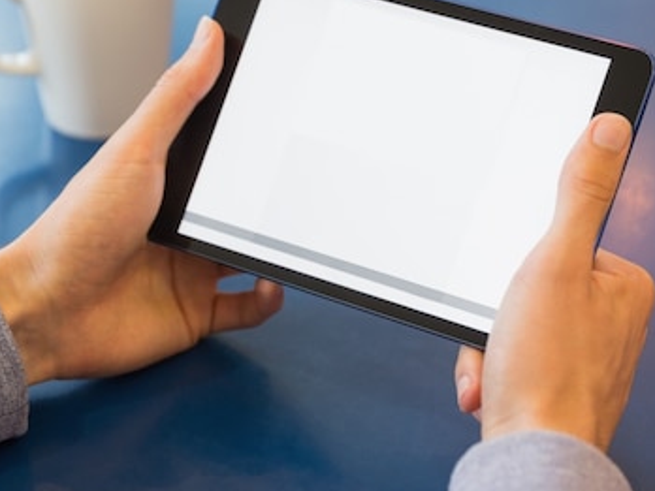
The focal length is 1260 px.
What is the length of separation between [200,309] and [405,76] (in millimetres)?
185

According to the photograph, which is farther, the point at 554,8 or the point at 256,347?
the point at 554,8

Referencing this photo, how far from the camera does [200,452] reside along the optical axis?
68 centimetres

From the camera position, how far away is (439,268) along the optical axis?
2.30 feet

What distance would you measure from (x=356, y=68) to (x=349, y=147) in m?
0.05

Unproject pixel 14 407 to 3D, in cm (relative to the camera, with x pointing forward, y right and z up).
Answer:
(67, -16, -9)

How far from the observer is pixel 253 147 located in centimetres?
74

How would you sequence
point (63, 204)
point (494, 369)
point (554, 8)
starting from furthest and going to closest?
point (554, 8) → point (63, 204) → point (494, 369)

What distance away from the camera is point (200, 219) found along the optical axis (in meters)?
0.74

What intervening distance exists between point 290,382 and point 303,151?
0.13 meters

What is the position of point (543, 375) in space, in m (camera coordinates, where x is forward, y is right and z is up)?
(0.62, 0.11, -0.06)

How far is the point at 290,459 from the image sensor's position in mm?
679

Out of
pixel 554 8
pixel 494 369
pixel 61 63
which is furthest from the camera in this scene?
pixel 554 8

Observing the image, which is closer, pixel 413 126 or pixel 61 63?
pixel 413 126

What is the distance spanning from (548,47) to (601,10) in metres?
0.40

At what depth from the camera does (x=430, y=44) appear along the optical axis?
72cm

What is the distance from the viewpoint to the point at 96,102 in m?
0.90

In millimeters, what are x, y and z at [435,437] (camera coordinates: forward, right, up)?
(701, 60, -106)

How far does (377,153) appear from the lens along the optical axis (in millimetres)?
720

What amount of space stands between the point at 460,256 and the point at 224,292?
0.52 feet

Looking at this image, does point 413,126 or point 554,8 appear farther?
point 554,8

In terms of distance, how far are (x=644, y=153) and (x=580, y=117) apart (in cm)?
25

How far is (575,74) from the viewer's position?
69 cm
